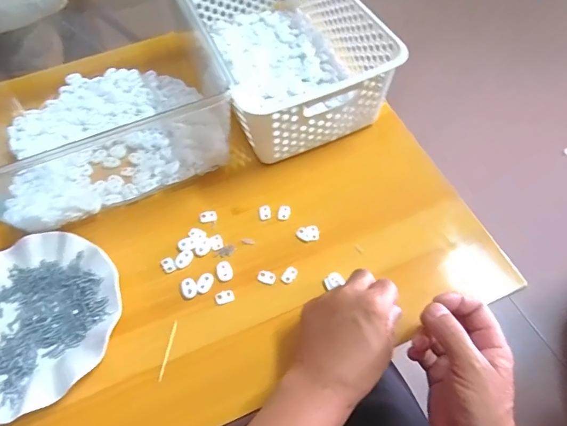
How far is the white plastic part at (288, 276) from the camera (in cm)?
44.2
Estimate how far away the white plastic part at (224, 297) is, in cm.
43.3
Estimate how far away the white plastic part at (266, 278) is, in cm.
44.3
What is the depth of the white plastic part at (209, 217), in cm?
48.8
